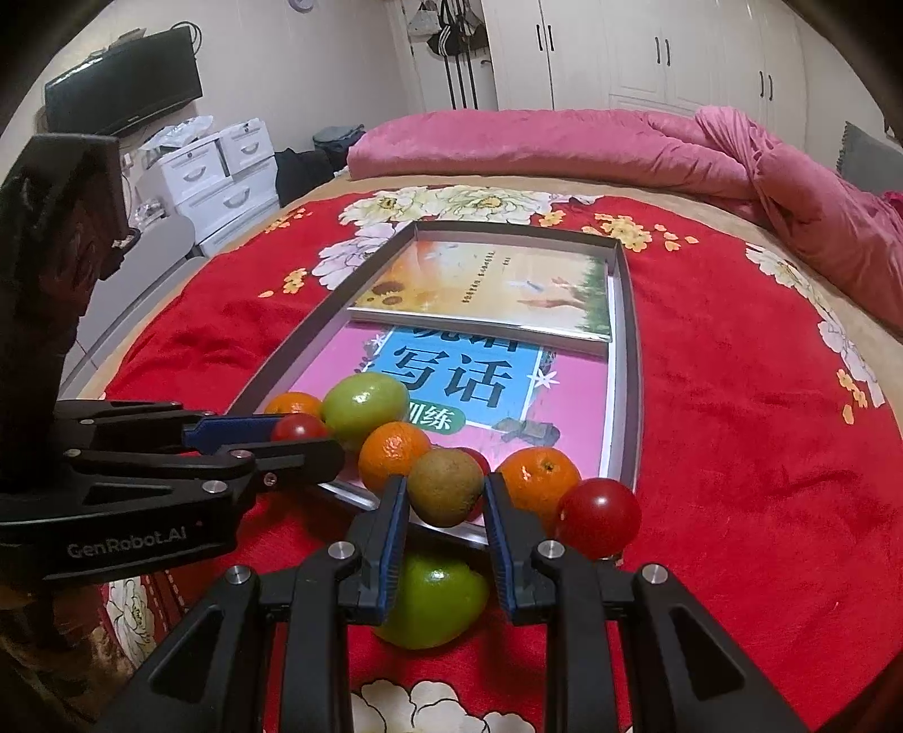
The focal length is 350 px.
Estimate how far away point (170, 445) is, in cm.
11.8
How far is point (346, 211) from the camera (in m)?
0.462
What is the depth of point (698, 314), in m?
0.226
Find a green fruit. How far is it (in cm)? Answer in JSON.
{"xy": [443, 596], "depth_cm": 11.4}
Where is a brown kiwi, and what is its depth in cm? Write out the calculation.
Pixel: (443, 479)
Edge pixels: (422, 520), (463, 452)
Size in the image = √((463 − 422)² + (520 − 452)²) = 79 px
Physical size ≈ 2.6 cm
Distance = focal length × physical size / size in the image = 350 × 2.6 / 79 = 11.5 cm
